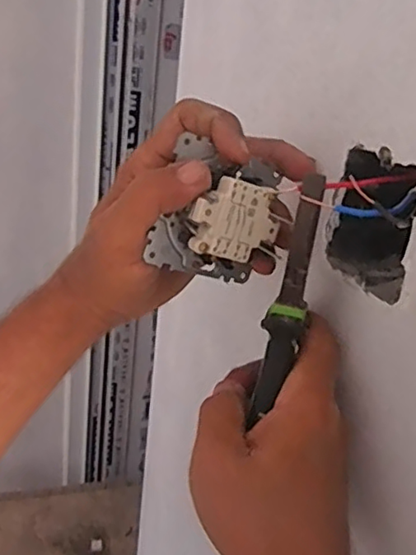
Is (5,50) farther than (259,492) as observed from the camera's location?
Yes

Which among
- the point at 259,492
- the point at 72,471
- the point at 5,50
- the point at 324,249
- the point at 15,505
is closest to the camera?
the point at 259,492

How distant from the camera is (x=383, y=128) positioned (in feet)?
0.925

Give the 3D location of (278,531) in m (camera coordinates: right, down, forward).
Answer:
(0.031, 0.110, 0.260)

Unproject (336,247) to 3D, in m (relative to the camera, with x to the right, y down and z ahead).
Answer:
(0.070, -0.016, 0.330)

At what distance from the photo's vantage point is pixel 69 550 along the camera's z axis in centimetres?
116.9

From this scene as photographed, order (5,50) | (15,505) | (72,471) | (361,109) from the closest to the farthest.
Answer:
(361,109), (5,50), (15,505), (72,471)

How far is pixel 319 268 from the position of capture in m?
0.336

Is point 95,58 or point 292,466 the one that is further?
point 95,58

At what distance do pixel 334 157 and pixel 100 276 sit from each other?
13.9 centimetres

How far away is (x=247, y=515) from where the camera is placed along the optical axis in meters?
0.262

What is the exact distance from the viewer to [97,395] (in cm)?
141.8

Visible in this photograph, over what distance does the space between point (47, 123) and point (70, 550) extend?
2.755 ft

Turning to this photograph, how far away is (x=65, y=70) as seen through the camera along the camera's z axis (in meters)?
1.147

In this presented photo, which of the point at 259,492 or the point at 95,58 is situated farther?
the point at 95,58

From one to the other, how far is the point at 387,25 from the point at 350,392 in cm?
17.6

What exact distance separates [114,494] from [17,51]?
3.102ft

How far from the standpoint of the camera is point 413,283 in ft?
0.879

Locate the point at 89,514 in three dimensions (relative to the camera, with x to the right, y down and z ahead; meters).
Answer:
(-0.251, 0.500, 1.259)

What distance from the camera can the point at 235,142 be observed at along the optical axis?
30.8 cm

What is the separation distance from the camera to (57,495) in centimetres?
129.7

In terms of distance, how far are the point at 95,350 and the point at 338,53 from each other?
3.783 feet

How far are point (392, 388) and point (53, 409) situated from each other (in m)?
1.573
